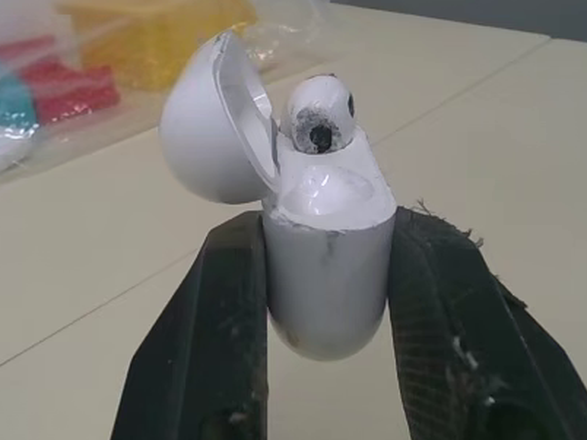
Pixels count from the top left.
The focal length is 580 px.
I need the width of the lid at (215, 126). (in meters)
0.017 meters
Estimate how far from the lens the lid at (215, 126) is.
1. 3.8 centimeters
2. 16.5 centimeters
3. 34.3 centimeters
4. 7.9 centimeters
4
